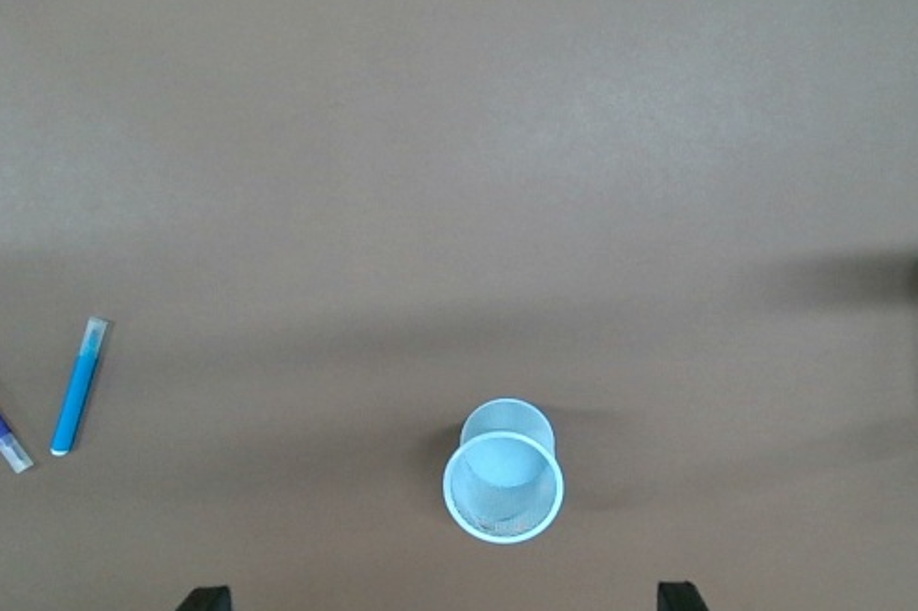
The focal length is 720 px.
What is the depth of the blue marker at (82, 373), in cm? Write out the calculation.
True size ≈ 13.0 cm
Edge pixels: (58, 454), (99, 319)
Size in pixels = √((99 − 58)² + (454 − 319)²) = 141 px
Depth = focal length × true size ÷ size in pixels = 720 × 13.0 ÷ 141 = 66.4 cm
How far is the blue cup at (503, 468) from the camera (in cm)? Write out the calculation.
True size ≈ 12.4 cm
Edge pixels: (503, 399), (503, 543)
Size in pixels = 543 − 399 = 144 px
Depth = focal length × true size ÷ size in pixels = 720 × 12.4 ÷ 144 = 62.0 cm
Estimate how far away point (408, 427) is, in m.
0.637
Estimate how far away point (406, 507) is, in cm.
65.1
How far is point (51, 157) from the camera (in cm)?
61.2
